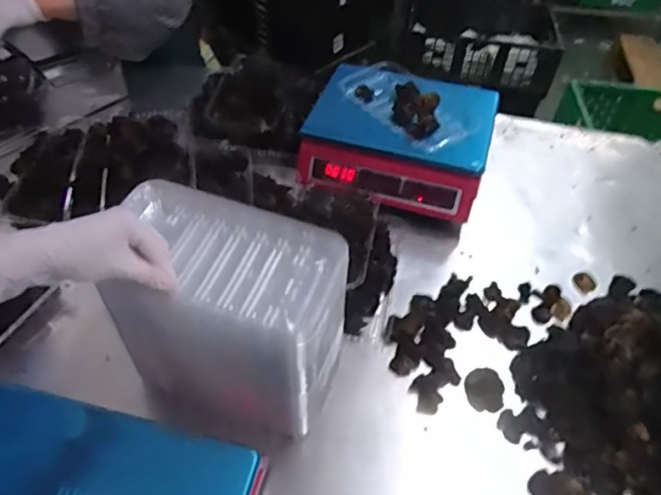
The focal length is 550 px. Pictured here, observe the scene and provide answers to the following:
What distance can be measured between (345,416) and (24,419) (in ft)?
1.166

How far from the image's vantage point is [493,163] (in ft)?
3.350

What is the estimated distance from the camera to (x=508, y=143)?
106.3 cm

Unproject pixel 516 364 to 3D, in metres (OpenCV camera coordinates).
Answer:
(0.248, 0.156, 0.733)

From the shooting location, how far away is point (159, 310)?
538mm

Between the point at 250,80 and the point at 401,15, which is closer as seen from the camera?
the point at 250,80

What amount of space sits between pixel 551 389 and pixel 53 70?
997 mm

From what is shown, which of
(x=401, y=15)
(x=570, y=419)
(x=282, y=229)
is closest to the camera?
(x=282, y=229)

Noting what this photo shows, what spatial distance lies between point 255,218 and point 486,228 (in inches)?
18.02

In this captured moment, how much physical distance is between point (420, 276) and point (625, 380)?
0.296 m

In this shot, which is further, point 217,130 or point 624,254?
point 217,130

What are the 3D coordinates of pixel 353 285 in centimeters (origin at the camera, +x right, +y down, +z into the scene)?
(3.0, 4.9, 71.2)

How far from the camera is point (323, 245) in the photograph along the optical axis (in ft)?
1.825

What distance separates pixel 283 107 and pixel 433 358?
547 millimetres

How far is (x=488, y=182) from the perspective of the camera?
978mm

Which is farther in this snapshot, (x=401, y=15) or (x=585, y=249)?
(x=401, y=15)

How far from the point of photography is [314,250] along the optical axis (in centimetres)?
55.8

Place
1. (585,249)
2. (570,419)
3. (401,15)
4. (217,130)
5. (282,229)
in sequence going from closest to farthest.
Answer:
(282,229) < (570,419) < (585,249) < (217,130) < (401,15)

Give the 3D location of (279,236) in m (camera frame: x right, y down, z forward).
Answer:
(-0.053, -0.012, 0.572)

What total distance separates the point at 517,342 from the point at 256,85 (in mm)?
633

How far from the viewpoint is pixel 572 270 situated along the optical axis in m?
0.844

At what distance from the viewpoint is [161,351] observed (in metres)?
0.604

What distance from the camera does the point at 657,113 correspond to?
4.865 ft
